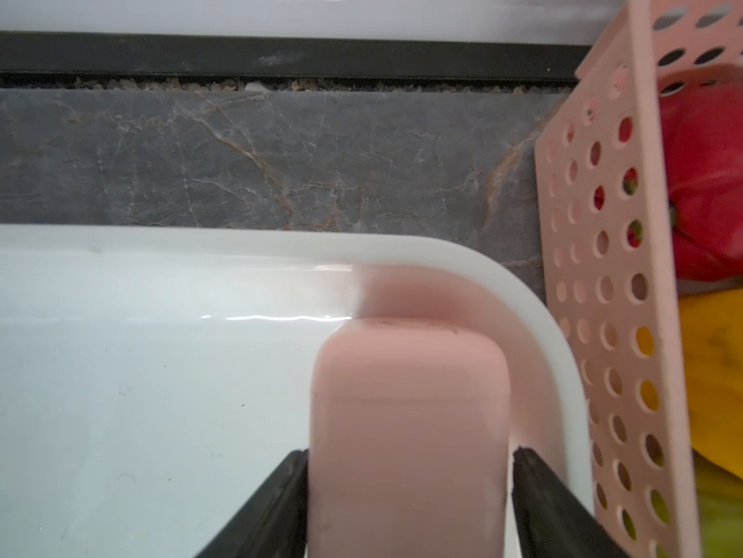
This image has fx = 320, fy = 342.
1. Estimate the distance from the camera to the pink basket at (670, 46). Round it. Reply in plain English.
Estimated at 0.11 meters.
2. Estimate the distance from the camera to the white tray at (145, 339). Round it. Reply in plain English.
Estimated at 0.15 meters.
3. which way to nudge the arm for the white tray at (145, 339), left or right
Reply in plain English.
The white tray at (145, 339)? left.
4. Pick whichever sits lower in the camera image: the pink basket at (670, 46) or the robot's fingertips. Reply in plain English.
In the camera image, the robot's fingertips appear lower than the pink basket at (670, 46).
